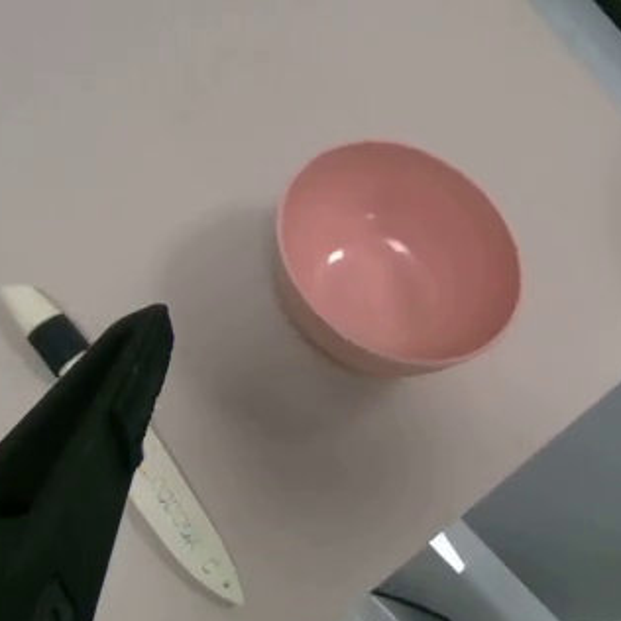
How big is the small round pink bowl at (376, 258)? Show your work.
Real size ≈ 14.3 cm
Endpoints: (280, 258), (517, 258)
Size in the image = 517 - 280 = 237 px
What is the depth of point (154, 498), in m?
0.331
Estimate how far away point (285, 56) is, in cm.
50.4
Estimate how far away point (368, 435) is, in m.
0.394
